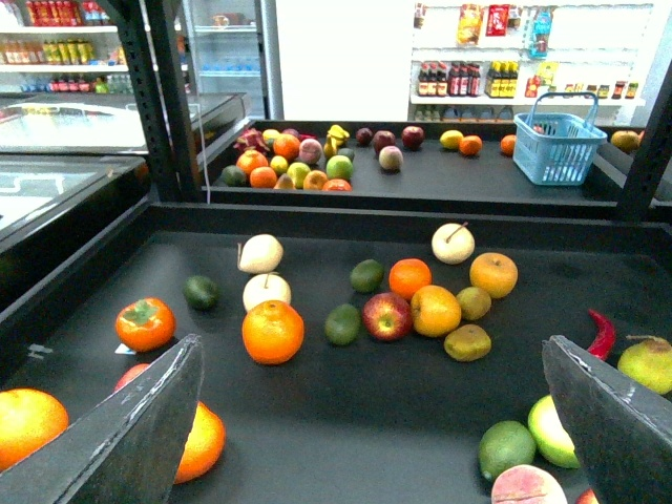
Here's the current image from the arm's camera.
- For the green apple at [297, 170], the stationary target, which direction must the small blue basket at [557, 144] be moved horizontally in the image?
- Left.
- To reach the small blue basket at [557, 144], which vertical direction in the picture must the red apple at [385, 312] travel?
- Up.
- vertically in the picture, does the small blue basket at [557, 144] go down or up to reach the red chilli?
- Down.
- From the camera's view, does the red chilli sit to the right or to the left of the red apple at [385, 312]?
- Right.
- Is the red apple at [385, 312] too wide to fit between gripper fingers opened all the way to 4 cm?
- Yes.
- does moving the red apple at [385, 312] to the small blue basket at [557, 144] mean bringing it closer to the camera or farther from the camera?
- Farther.
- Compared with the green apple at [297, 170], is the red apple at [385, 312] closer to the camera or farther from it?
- Closer.
